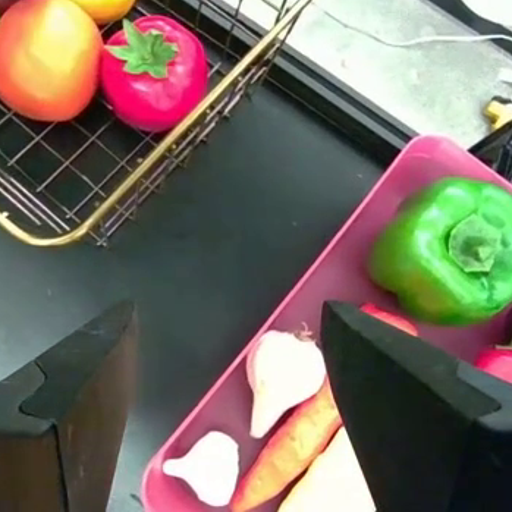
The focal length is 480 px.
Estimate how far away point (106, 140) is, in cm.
33.5
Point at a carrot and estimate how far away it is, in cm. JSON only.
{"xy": [297, 443], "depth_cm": 26.3}
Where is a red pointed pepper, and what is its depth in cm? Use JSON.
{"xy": [506, 360], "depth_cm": 25.1}
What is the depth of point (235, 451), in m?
0.26
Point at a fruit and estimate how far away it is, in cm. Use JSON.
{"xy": [46, 43], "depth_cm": 27.6}
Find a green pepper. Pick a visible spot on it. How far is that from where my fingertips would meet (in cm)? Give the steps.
Where the fingertips would meet: at (241, 327), depth ≈ 10.9 cm
Green pepper: at (454, 253), depth ≈ 24.4 cm
Ahead = object depth - fingertip depth = 24.4 - 10.9 = 13.5 cm
Right of the fingertips ≈ 12.3 cm
Down from the fingertips ≈ -1.5 cm
Total distance = √(ahead² + right² + down²) = √(13.5² + 12.3² + (-1.5)²) = 18.3 cm
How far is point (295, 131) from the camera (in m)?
0.34
